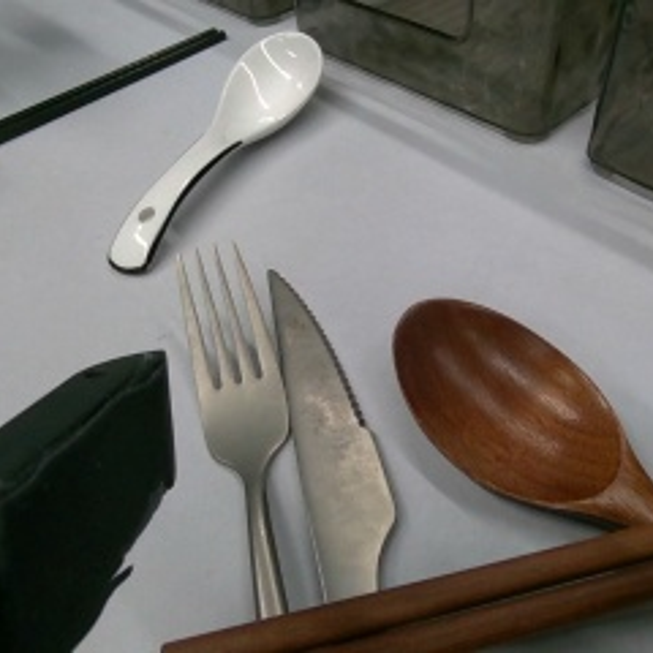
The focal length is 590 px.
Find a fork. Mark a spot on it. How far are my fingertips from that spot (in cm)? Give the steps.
Where the fingertips would meet: pixel (441, 361), depth ≈ 11.2 cm
Fork: pixel (243, 414), depth ≈ 16.0 cm
Ahead = object depth - fingertip depth = 16.0 - 11.2 = 4.8 cm
Right of the fingertips ≈ -4.9 cm
Down from the fingertips ≈ 1.7 cm
Straight-line distance = sqrt(ahead^2 + right^2 + down^2) = sqrt(4.8^2 + (-4.9)^2 + 1.7^2) = 7.1 cm
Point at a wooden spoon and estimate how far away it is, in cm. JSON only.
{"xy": [512, 412], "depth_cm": 14.5}
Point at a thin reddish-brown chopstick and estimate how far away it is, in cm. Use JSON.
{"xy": [336, 621], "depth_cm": 11.1}
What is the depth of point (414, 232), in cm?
20.5
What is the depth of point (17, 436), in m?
0.061
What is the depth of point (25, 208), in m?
0.230
